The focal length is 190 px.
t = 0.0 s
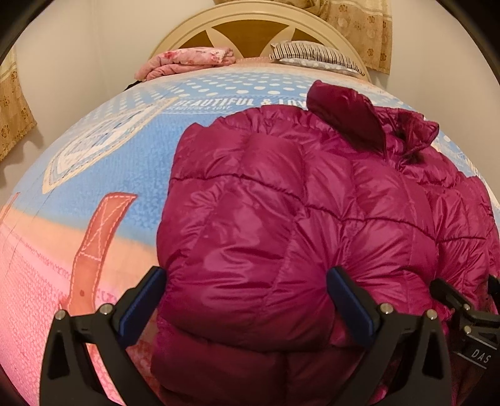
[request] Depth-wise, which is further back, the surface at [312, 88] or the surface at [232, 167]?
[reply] the surface at [312, 88]
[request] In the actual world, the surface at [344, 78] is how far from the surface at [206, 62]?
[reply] 70.9cm
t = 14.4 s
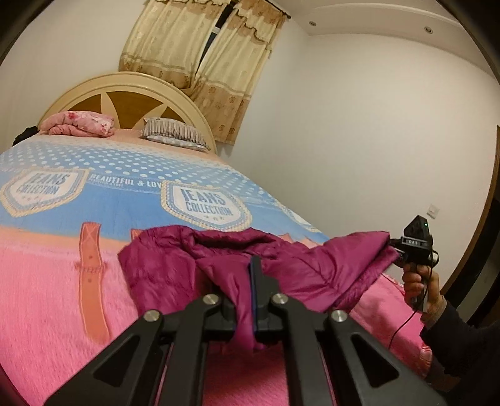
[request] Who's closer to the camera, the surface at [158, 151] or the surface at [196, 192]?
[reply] the surface at [196, 192]
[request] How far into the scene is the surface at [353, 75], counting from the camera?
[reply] 117.5cm
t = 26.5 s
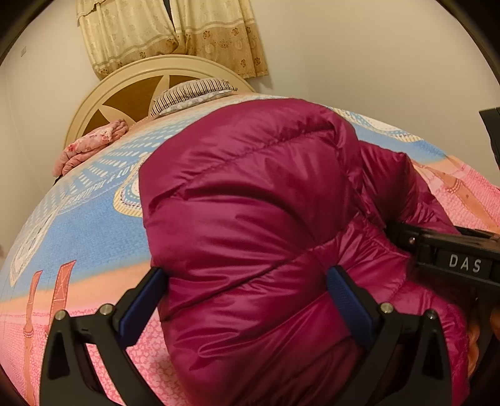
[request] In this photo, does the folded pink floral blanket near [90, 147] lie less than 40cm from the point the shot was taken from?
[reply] no
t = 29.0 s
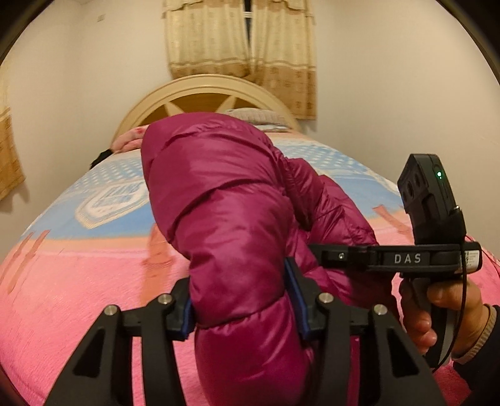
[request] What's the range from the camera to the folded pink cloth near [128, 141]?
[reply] 107.2cm
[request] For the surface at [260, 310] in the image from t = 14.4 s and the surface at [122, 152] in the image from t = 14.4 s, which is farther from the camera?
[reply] the surface at [122, 152] in the image from t = 14.4 s
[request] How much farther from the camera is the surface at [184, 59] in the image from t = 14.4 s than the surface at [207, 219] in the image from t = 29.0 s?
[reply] 117.7cm
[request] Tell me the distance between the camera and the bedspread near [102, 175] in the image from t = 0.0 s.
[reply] 19.1cm
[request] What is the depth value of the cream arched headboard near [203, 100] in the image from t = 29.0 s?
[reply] 147.7cm
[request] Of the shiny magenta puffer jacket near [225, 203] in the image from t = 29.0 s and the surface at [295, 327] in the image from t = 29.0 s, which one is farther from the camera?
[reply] the shiny magenta puffer jacket near [225, 203] in the image from t = 29.0 s
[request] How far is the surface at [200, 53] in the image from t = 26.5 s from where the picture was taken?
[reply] 113.3cm
